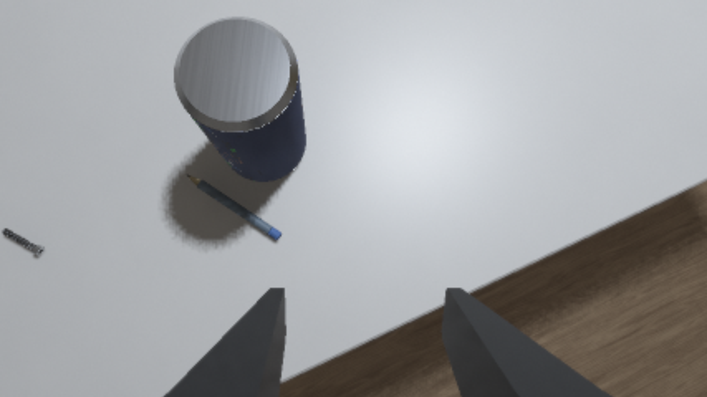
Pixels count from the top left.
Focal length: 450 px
For a straight-on approach to the can, what lateral and vertical repositioning does the gripper need first? [inches] Tell me briefly.
I'd say 2.1 inches left and 1.8 inches up.
Should you shift left or right to be lined up with the pen? Tell me briefly.
From what I can see, left.
How far are the fingers' ends from the bolt? [inches] Tell me briefly.
Distance is 12.4 inches.
The spot at (153, 222) sideways from the fingers: how far? [inches] Tell me briefly.
Roughly 5.6 inches left.
